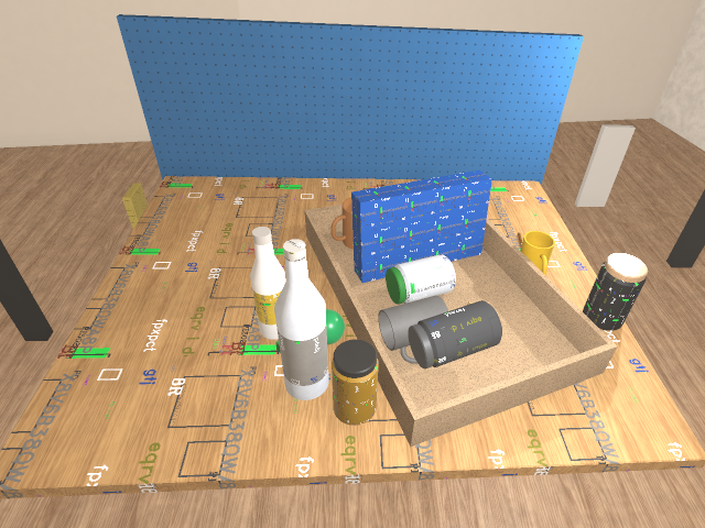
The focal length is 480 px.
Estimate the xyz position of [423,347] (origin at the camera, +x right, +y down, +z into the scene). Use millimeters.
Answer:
(116, 136, 772)

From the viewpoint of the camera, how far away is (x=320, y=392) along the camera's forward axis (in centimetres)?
82.1

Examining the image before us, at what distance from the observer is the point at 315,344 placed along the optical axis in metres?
0.742

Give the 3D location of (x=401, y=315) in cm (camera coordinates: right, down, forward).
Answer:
(8.8, 9.2, 85.0)

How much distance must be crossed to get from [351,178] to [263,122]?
0.288 metres

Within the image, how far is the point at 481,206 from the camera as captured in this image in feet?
3.418

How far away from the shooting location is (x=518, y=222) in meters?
1.239

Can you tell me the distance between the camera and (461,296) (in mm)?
1014

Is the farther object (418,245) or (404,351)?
(418,245)

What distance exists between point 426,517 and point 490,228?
94.1 cm

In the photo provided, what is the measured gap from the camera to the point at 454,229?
104.9 cm

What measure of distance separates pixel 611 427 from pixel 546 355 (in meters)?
0.166

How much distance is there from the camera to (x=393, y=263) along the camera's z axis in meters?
1.041

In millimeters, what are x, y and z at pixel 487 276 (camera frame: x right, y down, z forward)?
(307, 29, 1064)

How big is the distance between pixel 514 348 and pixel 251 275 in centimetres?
51.1

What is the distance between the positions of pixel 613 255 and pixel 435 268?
34.6 cm

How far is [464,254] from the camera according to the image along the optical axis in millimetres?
1101

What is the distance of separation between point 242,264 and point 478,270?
0.537m

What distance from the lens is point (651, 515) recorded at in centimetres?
143.6
